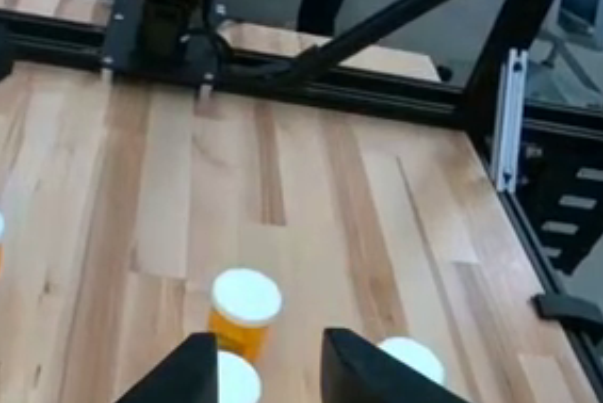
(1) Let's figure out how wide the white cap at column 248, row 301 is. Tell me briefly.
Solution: 1.8 in wide.
